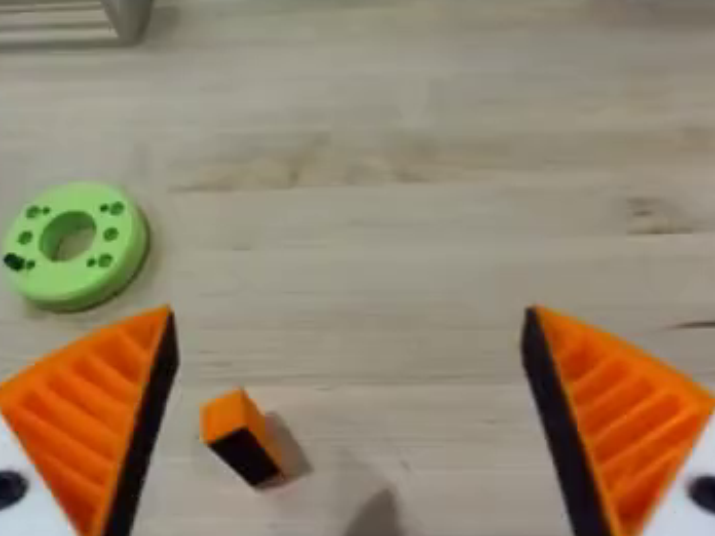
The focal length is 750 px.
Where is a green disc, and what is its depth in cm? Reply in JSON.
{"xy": [77, 237], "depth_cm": 49.4}
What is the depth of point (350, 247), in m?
0.465
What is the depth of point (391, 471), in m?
0.396
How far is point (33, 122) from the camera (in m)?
0.554
